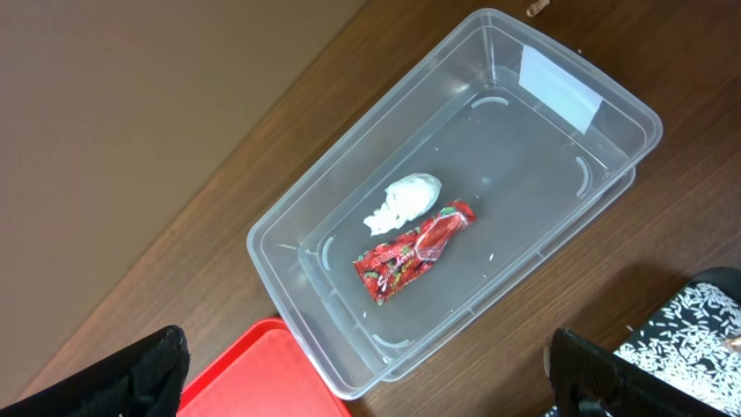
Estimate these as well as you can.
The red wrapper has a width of 4.2 centimetres.
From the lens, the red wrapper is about 39.4 centimetres away.
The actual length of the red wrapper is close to 13.6 centimetres.
